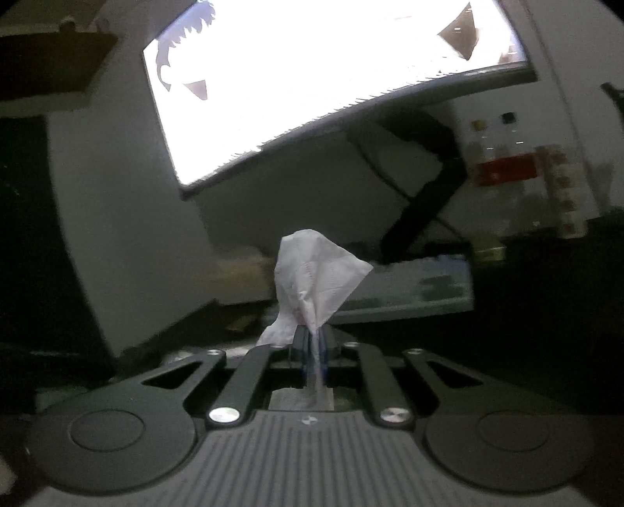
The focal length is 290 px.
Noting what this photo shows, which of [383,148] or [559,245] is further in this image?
[383,148]

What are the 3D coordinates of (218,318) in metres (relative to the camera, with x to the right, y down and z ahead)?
(-0.187, 0.118, 0.601)

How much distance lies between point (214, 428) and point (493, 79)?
423mm

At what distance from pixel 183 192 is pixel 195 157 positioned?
7.5cm

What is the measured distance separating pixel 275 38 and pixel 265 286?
0.466m

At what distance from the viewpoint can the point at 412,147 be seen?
560mm

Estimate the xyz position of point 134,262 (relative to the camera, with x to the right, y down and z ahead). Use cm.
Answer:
(-63.3, 0.3, 96.3)

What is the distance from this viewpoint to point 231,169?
0.467 m

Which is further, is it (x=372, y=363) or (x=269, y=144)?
(x=269, y=144)

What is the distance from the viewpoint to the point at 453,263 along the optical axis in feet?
1.346

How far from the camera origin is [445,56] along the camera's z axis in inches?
11.18

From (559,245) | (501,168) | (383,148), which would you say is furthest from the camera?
(383,148)

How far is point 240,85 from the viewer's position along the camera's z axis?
409 millimetres

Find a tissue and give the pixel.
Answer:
(316, 268)

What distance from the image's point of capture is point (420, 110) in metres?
0.511

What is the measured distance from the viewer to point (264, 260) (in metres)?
0.625

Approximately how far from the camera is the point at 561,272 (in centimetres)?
29.9

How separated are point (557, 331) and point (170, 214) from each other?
977 millimetres
